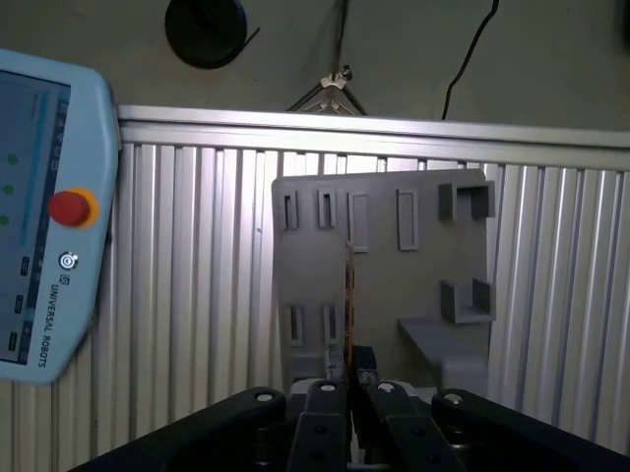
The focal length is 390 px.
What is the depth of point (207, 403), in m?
0.395
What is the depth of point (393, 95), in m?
1.149
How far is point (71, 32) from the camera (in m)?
1.150
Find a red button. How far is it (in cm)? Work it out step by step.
Pixel: (69, 206)
Endpoints: (69, 191), (69, 225)
Apparent size = 225 - 191 = 34 px
True size: about 2.9 cm
Depth = focal length * true size / apparent size = 390 * 2.9 / 34 = 33.3 cm
